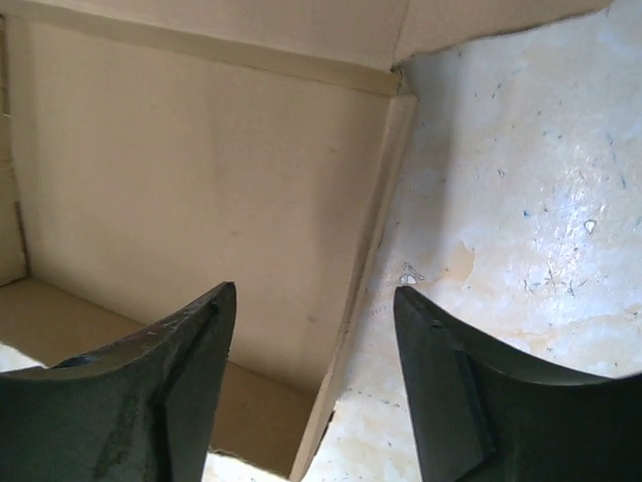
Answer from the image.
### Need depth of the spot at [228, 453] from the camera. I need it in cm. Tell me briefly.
Depth: 19.7 centimeters.

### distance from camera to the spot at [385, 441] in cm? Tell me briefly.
23.9 centimeters or so.

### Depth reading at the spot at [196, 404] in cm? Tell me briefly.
10.3 centimeters from the camera.

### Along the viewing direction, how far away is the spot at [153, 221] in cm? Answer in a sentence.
The depth is 24.4 centimeters.

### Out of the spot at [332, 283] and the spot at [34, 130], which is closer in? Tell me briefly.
The spot at [332, 283], by the look of it.

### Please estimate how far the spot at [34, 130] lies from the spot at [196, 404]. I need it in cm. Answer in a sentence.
My estimate is 24.5 centimeters.

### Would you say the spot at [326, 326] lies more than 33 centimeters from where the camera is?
No

